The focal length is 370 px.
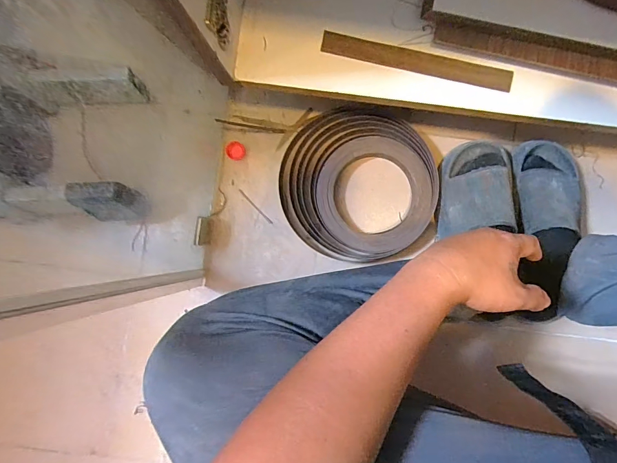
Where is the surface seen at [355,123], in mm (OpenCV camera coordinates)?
(78, -175, 586)

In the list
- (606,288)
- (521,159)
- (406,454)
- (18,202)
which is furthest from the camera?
(18,202)

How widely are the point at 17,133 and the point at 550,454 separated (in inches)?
31.39

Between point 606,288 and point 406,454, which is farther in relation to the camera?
point 606,288

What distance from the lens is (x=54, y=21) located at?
28.7cm

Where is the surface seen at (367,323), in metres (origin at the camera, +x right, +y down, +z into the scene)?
(0.048, 0.072, 0.286)

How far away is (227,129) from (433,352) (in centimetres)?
49.7

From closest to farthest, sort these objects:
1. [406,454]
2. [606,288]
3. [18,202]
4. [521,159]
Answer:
1. [406,454]
2. [606,288]
3. [521,159]
4. [18,202]

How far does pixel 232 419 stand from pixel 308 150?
407 mm

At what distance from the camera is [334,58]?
474mm

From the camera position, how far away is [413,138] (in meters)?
0.562

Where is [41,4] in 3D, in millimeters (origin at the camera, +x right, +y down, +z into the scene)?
(-179, -155, 275)

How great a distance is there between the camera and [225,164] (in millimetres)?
631

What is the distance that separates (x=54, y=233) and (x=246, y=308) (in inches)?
21.64

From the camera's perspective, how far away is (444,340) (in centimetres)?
57.2

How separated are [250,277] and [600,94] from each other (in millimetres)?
562

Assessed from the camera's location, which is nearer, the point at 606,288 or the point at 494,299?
the point at 494,299

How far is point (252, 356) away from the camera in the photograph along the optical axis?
33.0 centimetres

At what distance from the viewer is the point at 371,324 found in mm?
284

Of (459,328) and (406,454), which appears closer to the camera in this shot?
(406,454)

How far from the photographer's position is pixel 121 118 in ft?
2.201

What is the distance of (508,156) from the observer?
0.539 meters

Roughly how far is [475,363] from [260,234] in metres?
0.413
